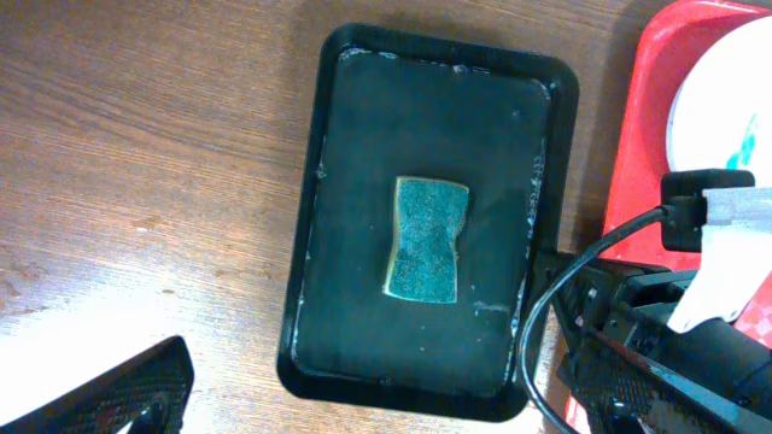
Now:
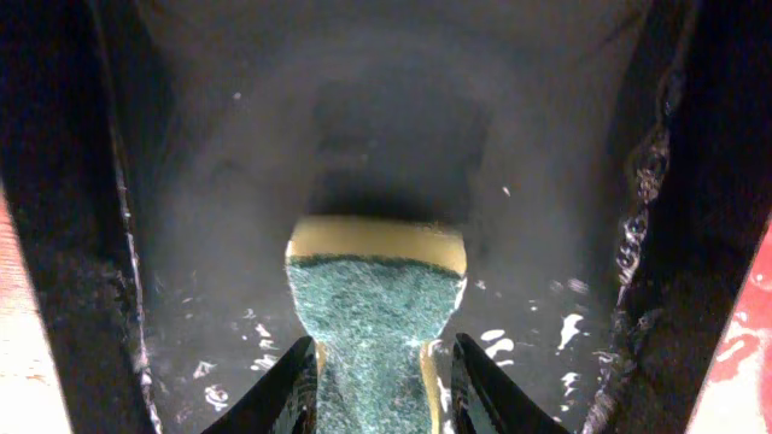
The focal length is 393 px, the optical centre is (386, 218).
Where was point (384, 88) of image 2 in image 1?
[474, 157]
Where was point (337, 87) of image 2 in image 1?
[457, 154]
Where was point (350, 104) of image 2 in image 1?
[461, 161]
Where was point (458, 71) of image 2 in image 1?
[502, 155]
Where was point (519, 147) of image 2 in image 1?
[522, 186]
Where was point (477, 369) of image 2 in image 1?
on the gripper
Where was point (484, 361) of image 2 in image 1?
on the gripper
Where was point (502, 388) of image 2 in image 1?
on the gripper
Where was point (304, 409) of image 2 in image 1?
on the gripper
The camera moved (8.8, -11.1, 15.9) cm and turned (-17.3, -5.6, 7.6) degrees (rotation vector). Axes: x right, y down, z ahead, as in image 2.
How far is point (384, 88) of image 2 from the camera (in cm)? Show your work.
Same point in image 1: (474, 157)
Lens distortion: small
With the camera's turn undone = (474, 157) rotated by (17.3, 5.6, -7.6) degrees = (509, 6)
Shift in x = 509 - 384 = 125 px
Pixels from centre = 509 - 386 = 123 px
Depth = (focal length * move right - pixels from centre * move ahead) / shift = (393 * 8.8 - 123 * 15.9) / 125 = (3458.4 - 1955.7) / 125 = 1502.7 / 125 = 12.0 cm
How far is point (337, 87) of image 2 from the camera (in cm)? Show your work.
Same point in image 1: (457, 154)
Lens distortion: small
With the camera's turn undone = (457, 154) rotated by (17.3, 5.6, -7.6) degrees = (489, 5)
Shift in x = 489 - 337 = 152 px
Pixels from centre = 489 - 386 = 103 px
Depth = (focal length * move right - pixels from centre * move ahead) / shift = (393 * 8.8 - 103 * 15.9) / 152 = (3458.4 - 1637.7) / 152 = 1820.7 / 152 = 12.0 cm
